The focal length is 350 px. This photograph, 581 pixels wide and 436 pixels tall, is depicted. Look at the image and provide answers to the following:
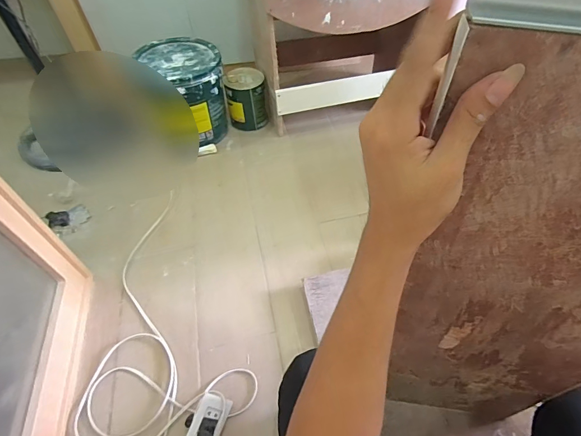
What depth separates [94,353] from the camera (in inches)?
37.95

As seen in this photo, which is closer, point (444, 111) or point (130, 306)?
point (444, 111)

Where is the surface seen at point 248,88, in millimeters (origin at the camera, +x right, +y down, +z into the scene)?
(-162, -521, 1412)

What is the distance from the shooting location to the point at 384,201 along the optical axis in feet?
0.79

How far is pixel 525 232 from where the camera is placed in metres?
0.30

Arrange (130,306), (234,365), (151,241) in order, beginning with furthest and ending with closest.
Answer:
(151,241), (130,306), (234,365)

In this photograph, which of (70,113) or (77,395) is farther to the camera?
(70,113)

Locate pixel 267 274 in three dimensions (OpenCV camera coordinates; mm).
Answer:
(-62, 171, 1084)

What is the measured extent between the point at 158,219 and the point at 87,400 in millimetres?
537

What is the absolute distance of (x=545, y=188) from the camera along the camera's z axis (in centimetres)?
25.6

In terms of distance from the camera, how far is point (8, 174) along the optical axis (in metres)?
1.36

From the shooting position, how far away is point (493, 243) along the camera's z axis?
319mm

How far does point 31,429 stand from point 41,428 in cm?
2.1

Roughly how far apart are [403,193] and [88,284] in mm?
1100

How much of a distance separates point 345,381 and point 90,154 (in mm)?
1442

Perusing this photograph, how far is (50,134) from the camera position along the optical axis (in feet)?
4.37

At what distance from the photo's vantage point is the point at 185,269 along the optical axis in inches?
43.88

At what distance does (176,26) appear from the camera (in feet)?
5.21

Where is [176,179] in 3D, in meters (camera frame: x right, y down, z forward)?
(-0.417, -0.145, 1.363)

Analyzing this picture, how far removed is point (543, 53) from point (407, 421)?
32.13 inches

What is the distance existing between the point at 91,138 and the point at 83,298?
67.1 centimetres

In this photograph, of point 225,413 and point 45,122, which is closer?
point 225,413

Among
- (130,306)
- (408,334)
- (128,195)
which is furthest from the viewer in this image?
(128,195)
